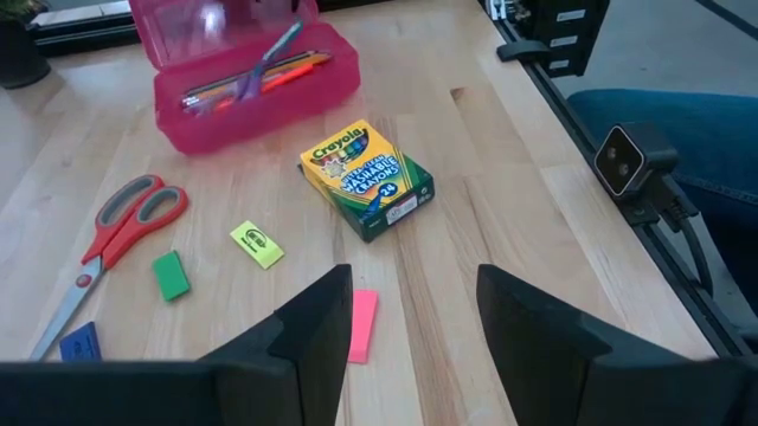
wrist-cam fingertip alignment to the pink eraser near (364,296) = Left by 2.3cm, down by 9.1cm.
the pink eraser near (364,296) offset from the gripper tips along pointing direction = 14.1cm.
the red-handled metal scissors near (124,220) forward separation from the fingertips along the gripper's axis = 22.0cm.
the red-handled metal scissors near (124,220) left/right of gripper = Left.
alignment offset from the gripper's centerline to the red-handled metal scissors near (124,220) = Left by 24.1cm, down by 6.4cm.
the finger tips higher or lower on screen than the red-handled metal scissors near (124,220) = Lower.
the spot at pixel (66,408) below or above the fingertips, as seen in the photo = Below.
